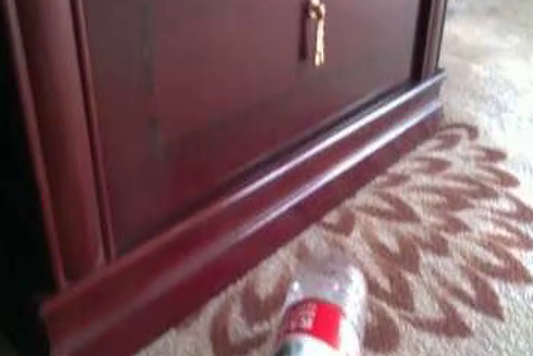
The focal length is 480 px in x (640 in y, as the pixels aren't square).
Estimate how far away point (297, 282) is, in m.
0.38
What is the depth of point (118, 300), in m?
0.39
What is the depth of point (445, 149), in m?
0.69
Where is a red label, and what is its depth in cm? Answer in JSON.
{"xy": [313, 318], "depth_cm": 34.2}
